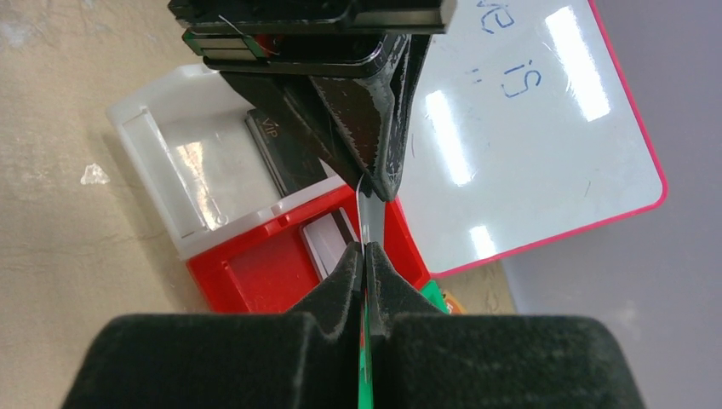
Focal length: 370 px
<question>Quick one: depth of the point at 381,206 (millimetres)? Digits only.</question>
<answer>172</answer>
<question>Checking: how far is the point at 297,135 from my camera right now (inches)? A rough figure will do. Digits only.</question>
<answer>5</answer>
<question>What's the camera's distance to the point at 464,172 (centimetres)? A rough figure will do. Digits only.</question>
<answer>42</answer>
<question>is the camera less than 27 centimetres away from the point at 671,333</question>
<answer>no</answer>
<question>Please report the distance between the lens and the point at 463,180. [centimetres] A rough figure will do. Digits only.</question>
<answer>42</answer>
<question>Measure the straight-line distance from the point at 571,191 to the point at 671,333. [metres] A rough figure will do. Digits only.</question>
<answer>0.26</answer>
